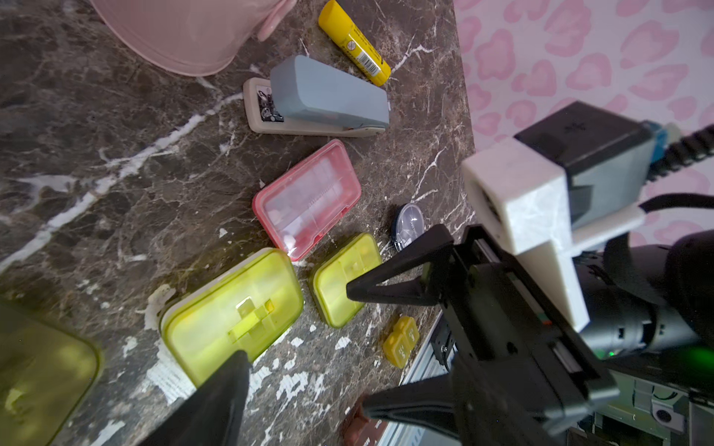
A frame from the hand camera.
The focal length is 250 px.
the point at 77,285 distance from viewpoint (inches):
5.7
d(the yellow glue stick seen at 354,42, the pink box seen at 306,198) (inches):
6.7
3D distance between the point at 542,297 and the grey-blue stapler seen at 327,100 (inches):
7.1
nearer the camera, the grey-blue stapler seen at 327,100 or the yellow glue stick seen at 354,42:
grey-blue stapler
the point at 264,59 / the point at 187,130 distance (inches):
3.6
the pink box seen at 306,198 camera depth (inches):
9.1
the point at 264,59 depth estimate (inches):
8.7
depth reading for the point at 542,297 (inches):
5.0
